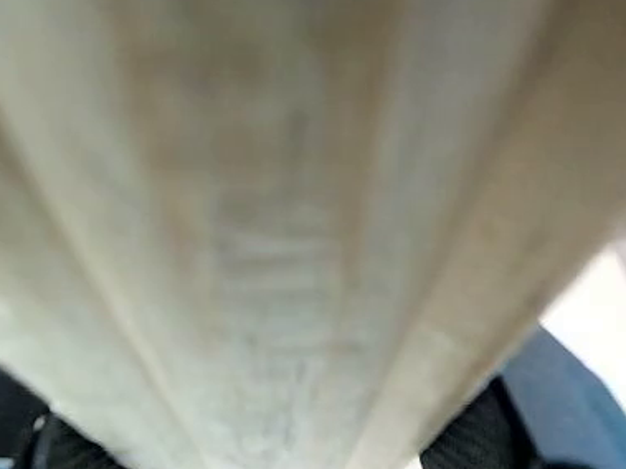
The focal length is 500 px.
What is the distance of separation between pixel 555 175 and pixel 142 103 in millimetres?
33

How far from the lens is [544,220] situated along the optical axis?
4.5 centimetres

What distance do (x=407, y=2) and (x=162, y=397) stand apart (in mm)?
47

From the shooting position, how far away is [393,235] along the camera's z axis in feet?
0.14

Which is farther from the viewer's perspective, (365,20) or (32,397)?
(32,397)

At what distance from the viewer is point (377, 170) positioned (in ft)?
0.13

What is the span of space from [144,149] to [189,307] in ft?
0.06

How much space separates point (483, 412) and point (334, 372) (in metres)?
0.02

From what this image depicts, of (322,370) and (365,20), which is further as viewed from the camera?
(322,370)

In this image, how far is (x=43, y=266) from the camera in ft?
0.14

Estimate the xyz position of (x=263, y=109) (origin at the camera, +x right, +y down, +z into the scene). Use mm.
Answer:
(-4, -9, 35)

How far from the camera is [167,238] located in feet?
0.14

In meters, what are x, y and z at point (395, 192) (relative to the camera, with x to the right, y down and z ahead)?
(0.007, -0.003, 0.041)

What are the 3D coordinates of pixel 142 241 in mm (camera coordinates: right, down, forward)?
(-15, 1, 41)

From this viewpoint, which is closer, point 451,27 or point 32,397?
point 451,27

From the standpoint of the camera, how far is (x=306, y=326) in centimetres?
5.0

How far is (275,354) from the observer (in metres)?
0.05

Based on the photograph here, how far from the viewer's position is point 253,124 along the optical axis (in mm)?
36

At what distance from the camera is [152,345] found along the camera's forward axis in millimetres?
50

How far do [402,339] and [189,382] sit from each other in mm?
23
